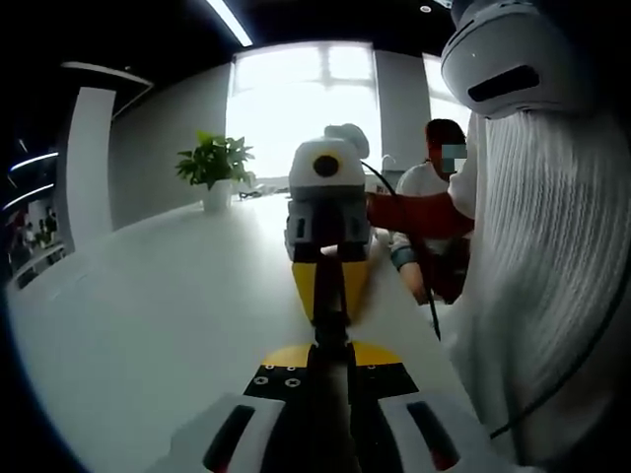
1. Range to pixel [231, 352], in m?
0.128 meters
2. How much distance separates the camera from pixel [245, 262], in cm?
28.2 centimeters
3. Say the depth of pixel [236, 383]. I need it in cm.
10.2 centimeters
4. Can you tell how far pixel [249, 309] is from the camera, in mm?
179 millimeters
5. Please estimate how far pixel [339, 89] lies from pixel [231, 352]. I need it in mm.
2552 millimeters
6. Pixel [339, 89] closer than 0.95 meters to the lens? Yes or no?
no
